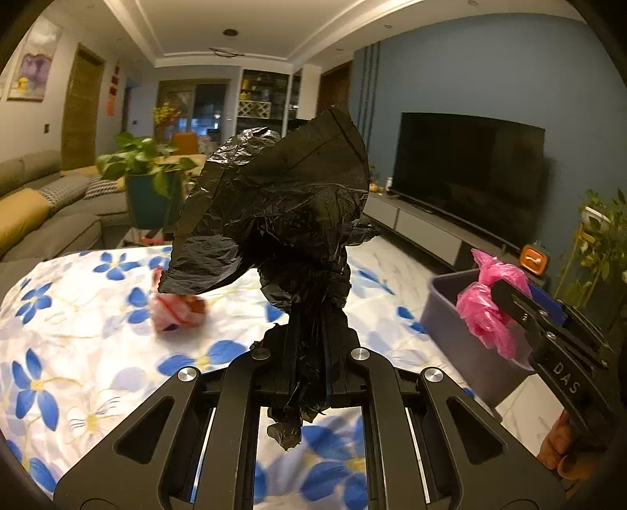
**Question:** Is it point (425, 359) or the black bag @ (274, 219) that's farther from the camera?
**Answer:** Point (425, 359)

**Question:** What depth would a depth sensor at the camera report for point (234, 53)?
**Answer:** ~262.3 centimetres

**Question:** Is point (226, 399) at a shallower depth than point (488, 142)? Return a boolean.
**Answer:** True

**Question:** What's the length of the vector from the black bag @ (274, 219) to point (388, 153)?
**Answer:** ~281.7 centimetres

**Question:** Determine whether point (388, 153) is positioned at a distance of less than 600 centimetres from the camera. Return a boolean.
**Answer:** True

**Question:** Say the depth of point (135, 290).
**Answer:** ~29.4 centimetres

**Question:** From the camera, how far is point (323, 271)?
**Answer:** ~10.3 centimetres

**Question:** Estimate the true distance between point (488, 142) and point (135, 290).
**Answer:** ~198.1 centimetres

